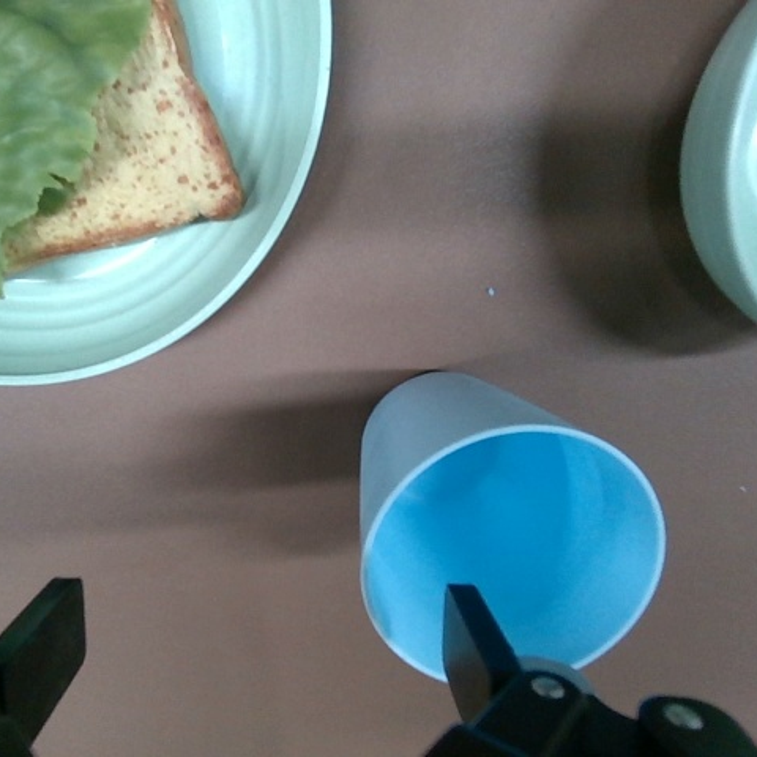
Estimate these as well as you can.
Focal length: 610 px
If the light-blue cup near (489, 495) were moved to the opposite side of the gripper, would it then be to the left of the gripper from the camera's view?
yes
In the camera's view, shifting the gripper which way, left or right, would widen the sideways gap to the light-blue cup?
left
